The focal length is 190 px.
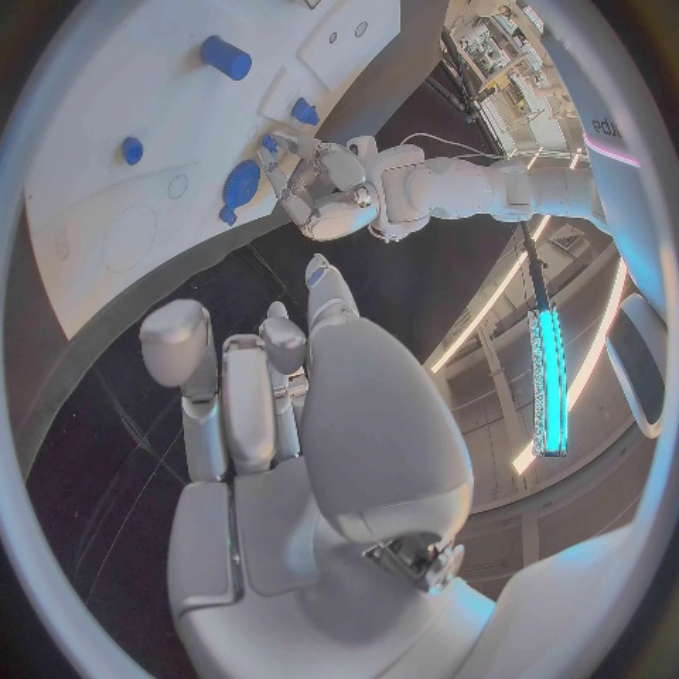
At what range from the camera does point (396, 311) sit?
1128 mm

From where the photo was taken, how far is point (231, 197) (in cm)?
20.3

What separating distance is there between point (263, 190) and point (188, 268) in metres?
0.167

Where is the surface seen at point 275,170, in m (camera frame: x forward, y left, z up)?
(0.205, 0.075, 0.175)

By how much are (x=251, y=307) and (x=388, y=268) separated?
752 millimetres

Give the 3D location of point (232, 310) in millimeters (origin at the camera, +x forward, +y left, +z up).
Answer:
(816, 468, 105)

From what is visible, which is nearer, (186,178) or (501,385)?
(186,178)

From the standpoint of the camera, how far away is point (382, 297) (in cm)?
108.5

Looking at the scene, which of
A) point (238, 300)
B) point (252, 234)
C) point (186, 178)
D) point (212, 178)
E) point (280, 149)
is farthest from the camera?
point (238, 300)

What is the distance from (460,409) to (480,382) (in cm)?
44.2

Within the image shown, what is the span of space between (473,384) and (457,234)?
231.0 centimetres

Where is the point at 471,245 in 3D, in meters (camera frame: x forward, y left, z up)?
(0.947, -0.857, 0.463)

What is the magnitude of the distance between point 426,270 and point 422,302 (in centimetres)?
15.6

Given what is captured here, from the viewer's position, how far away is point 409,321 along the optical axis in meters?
1.144

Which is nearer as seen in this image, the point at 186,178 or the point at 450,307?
the point at 186,178

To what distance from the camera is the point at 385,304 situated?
110.3cm

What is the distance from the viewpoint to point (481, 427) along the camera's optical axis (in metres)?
1.957

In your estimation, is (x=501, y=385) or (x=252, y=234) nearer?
(x=252, y=234)

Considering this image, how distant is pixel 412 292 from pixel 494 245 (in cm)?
66.2

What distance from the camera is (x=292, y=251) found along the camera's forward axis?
1.010 metres

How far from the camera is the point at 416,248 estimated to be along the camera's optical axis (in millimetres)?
979

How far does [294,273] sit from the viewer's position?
3.542ft

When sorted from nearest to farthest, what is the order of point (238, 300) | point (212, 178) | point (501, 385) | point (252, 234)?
point (212, 178) → point (252, 234) → point (238, 300) → point (501, 385)
